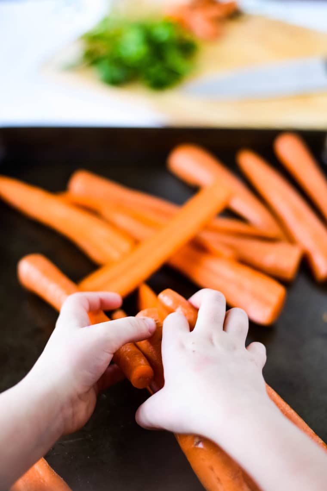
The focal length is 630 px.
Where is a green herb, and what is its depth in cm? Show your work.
Location: (139, 51)
Endpoints: (84, 48), (193, 56)
Span in pixels = √((193 - 84)² + (56 - 48)²) = 109 px
Physical span ≈ 11.0 cm
Depth = focal length × physical span / span in pixels = 630 × 11.0 / 109 = 63.6 cm
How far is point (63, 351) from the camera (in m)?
0.326
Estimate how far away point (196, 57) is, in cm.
68.1
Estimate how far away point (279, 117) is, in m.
0.604
